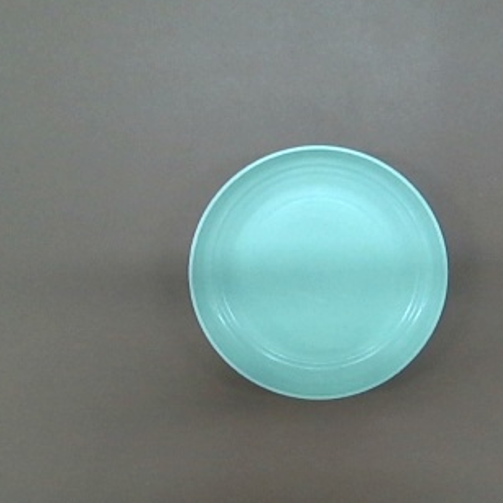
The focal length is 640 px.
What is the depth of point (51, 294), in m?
0.511
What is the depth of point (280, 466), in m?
0.546
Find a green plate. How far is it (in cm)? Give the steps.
Location: (317, 265)
Endpoints: (190, 271), (446, 271)
Size in pixels = 446 - 190 = 256 px
True size ~ 19.5 cm
Distance = focal length * true size / size in pixels = 640 * 19.5 / 256 = 48.8 cm
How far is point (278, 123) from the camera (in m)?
0.481
